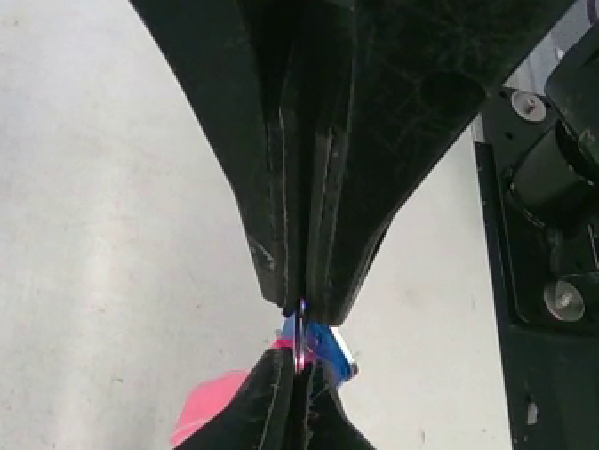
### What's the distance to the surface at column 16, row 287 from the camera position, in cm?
34.9 cm

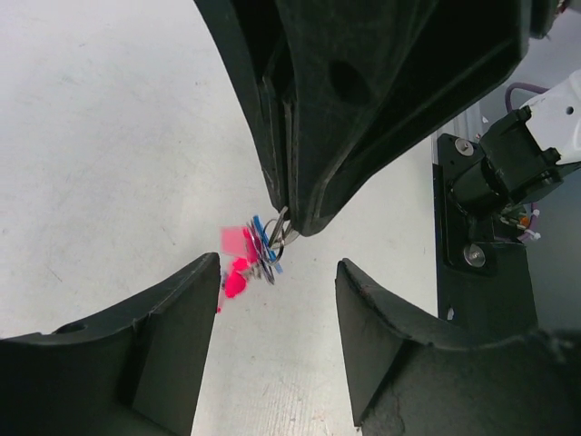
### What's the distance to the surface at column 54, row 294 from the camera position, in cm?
29.6 cm

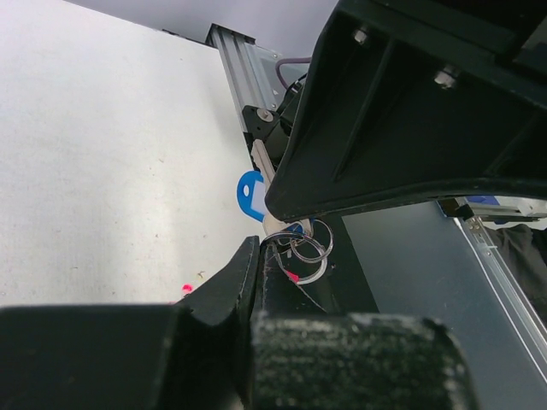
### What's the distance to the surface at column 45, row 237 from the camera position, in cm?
29.3 cm

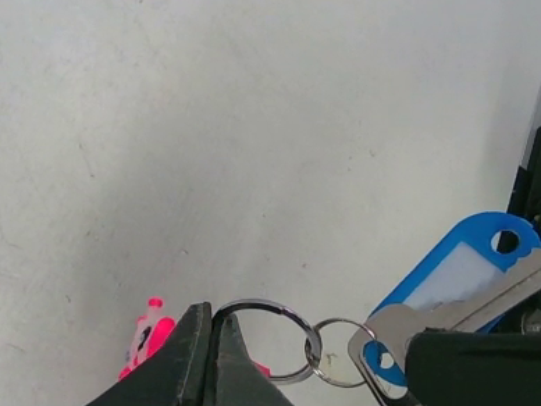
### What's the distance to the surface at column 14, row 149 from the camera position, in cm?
28.8 cm

